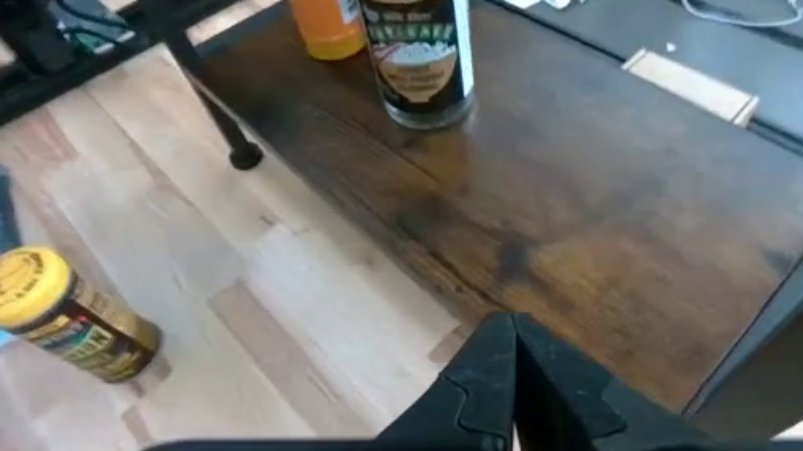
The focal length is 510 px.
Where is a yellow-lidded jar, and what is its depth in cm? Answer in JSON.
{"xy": [32, 298], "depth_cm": 27.9}
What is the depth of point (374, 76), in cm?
35.5
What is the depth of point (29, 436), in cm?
34.5
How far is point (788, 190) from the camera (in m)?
0.276
